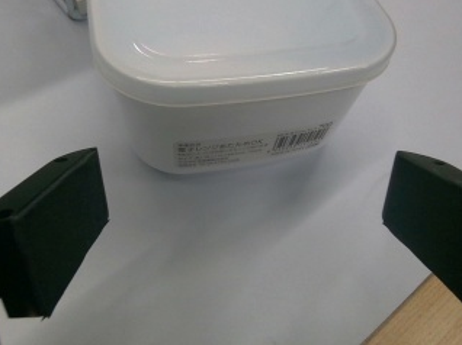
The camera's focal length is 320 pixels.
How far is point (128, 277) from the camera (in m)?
0.13
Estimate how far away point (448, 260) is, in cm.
7.5
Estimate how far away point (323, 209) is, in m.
0.15
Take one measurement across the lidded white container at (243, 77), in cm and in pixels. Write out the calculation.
Physical size ≈ 9.0 cm
Edge pixels: (112, 85), (365, 85)
Size in pixels = 365 − 112 = 253 px
